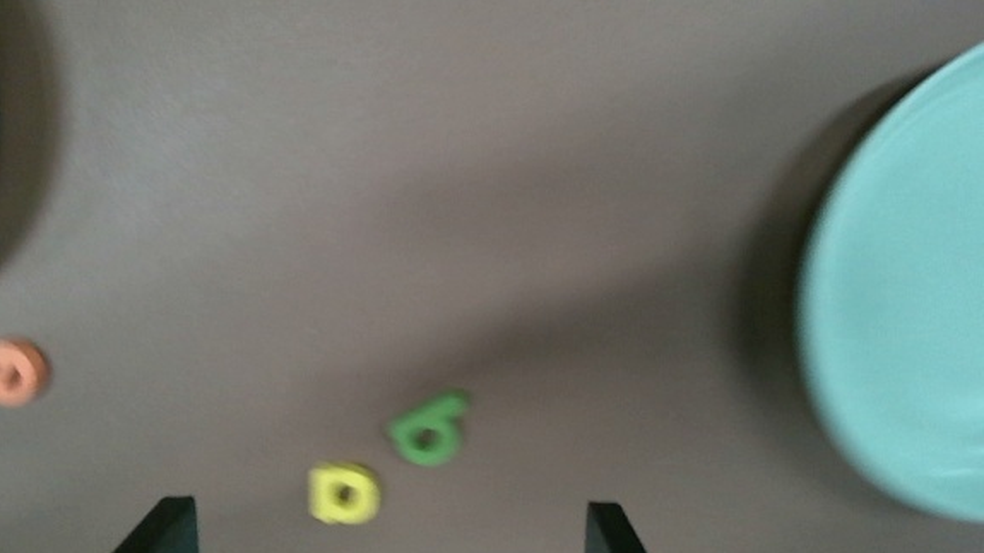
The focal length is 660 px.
Operator: Would the yellow neighbour need to be nudged right or left to be horizontally centred in the image?
Robot: Right
Operator: Is the yellow neighbour skinnier than 2.1 centimeters?
Robot: Nope
Operator: Quick one: the olive letter narrower than 5 centimeters?
Robot: Yep
Operator: Work out the camera-relative left/right, up/down and forward/back move that takes the olive letter at pixel (432,428) to the spot where the yellow neighbour at pixel (343,493) is.
Robot: 3.9 centimeters to the left, 3.0 centimeters down and 0.8 centimeters forward
